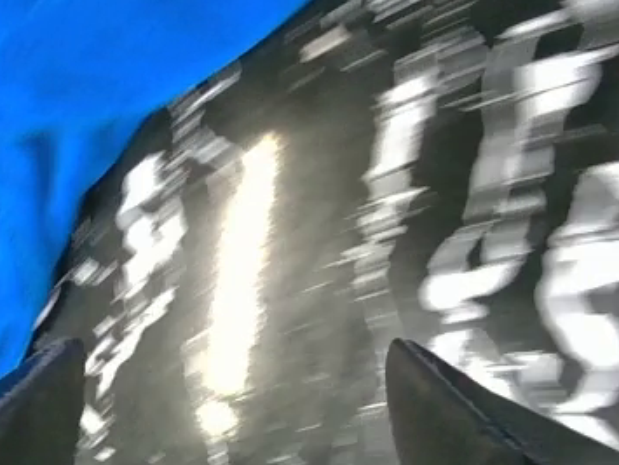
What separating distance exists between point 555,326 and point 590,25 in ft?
0.330

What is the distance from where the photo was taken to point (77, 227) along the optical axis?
29.3 centimetres

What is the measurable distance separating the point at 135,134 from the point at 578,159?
0.549 ft

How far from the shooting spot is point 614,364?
24.2cm

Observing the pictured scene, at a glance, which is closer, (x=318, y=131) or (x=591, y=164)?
(x=591, y=164)

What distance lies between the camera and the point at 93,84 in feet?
0.821

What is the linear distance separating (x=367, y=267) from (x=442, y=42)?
0.084 meters

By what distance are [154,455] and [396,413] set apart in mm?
191

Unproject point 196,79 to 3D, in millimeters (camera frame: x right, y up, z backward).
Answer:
(-43, 57, -256)

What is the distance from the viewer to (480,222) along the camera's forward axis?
248mm

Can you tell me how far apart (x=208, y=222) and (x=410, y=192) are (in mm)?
81

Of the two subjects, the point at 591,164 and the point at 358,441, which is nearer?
the point at 591,164

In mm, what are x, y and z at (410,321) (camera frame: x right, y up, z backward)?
(37, -34, -259)

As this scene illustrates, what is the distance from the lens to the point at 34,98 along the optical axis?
0.822ft

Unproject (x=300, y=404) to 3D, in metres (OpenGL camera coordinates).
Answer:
(-0.004, -0.070, -0.276)

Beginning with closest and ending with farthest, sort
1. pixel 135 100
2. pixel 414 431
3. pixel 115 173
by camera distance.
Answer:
pixel 414 431
pixel 135 100
pixel 115 173

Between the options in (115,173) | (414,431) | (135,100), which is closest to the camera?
(414,431)

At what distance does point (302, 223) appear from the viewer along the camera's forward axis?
26.6 cm

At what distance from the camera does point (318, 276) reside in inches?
10.49

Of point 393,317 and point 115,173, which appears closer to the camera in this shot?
point 393,317

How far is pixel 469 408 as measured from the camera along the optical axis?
0.104 m

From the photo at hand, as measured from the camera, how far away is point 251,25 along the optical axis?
25.1 centimetres

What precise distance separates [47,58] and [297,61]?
0.092m
